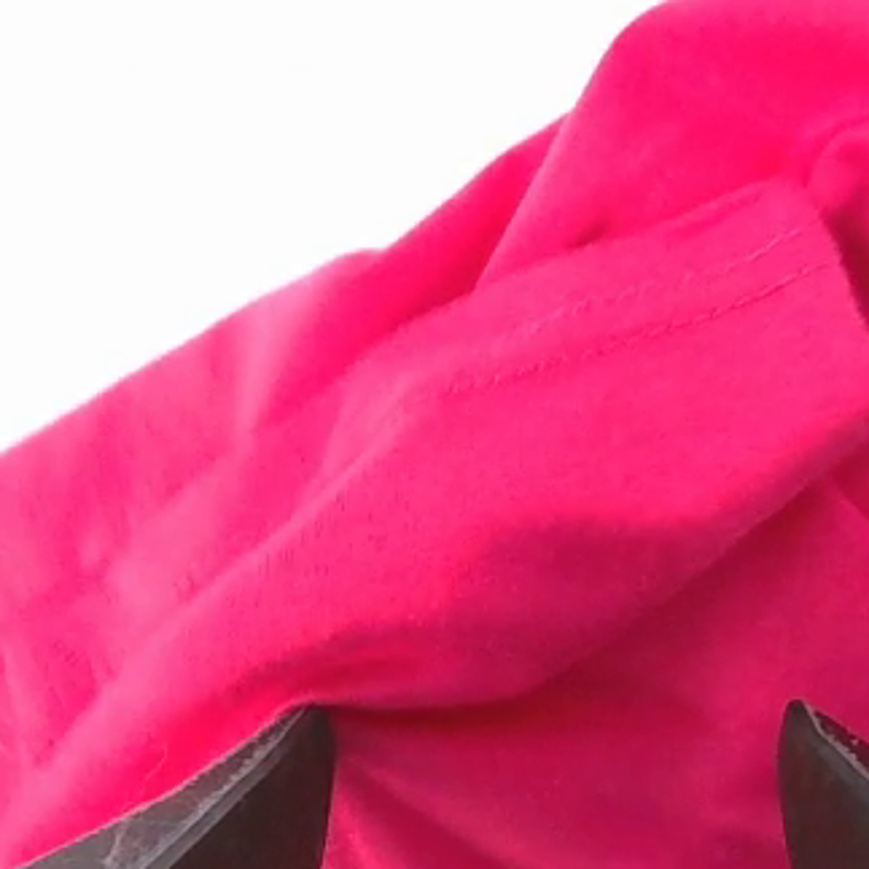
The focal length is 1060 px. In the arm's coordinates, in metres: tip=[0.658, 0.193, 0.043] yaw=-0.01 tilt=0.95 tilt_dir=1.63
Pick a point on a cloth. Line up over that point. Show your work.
Cloth: at (765, 396)
Spot straight below the gripper: (558, 732)
Error right in the picture: about 0.030 m
Error up in the picture: about 0.045 m
Picture right, in the arm's axes = (cos(yaw), sin(yaw)) = (cos(-0.01), sin(-0.01)) = (1.000, -0.010)
Picture up, in the arm's axes = (-sin(yaw), cos(yaw)) = (0.010, 1.000)
Move = error right * picture right + error up * picture up = 0.030 * (1.000, -0.010) + 0.045 * (0.010, 1.000) = (0.030, 0.045) m
Target = tip + move = (0.658, 0.193) + (0.030, 0.045) = (0.688, 0.238) m
Distance to move = sqrt(0.030^2 + 0.045^2) = 0.054 m
Already lined up (within 0.02 m)? 0.054 >= 0.02, so no
